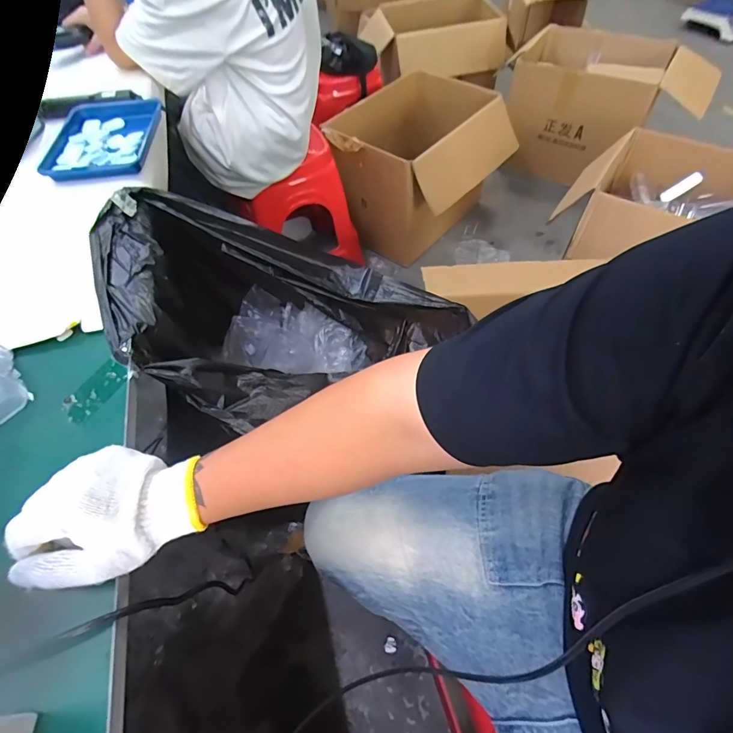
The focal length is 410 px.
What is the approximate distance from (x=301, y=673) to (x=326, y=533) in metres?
0.533

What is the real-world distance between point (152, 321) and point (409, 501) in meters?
0.393

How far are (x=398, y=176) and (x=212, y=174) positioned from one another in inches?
21.11

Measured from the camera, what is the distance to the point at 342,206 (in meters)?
1.281

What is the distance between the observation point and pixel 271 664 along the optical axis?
2.860 feet

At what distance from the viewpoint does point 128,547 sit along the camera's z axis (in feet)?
1.103

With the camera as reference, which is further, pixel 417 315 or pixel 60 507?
pixel 417 315

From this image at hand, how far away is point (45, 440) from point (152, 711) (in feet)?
2.236

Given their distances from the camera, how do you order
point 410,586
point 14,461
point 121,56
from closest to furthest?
point 14,461
point 410,586
point 121,56

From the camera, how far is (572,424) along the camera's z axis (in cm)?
22.8

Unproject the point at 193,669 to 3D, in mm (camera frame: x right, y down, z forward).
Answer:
(-358, 628, 856)

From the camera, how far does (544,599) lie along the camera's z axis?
1.348 feet

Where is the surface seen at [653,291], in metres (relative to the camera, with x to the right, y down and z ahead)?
(0.134, -0.035, 0.193)

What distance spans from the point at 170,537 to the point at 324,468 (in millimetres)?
160

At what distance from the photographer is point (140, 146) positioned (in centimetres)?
71.3

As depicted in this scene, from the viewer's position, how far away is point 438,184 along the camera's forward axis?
1581 mm

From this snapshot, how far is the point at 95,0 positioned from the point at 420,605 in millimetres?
1254

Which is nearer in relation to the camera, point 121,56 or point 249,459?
point 249,459

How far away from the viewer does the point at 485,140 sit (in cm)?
141.0

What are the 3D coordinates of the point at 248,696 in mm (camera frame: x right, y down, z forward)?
(-244, 682, 853)

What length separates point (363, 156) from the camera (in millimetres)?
1285

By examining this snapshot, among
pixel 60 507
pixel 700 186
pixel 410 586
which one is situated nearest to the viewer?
pixel 60 507

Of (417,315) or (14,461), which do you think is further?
(417,315)
